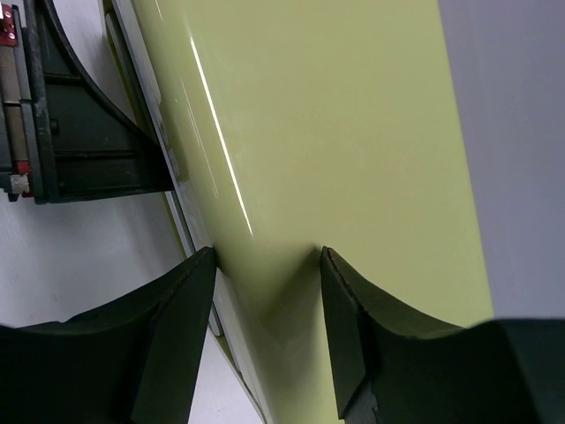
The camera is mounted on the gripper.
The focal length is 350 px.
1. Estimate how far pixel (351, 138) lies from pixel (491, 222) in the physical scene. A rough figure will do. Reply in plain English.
The distance of pixel (491, 222) from pixel (351, 138) is about 331 mm.
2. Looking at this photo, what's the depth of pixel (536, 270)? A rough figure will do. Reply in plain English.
The distance from the camera to pixel (536, 270) is 387 mm.
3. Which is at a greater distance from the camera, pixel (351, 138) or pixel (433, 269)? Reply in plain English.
Of pixel (351, 138) and pixel (433, 269), the more remote from the camera is pixel (433, 269).
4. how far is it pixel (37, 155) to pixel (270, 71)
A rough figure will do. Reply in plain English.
A straight line from pixel (37, 155) to pixel (270, 71) would be 117 mm long.
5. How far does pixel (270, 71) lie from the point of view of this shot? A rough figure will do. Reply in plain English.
The distance between the lens and pixel (270, 71) is 134 mm.
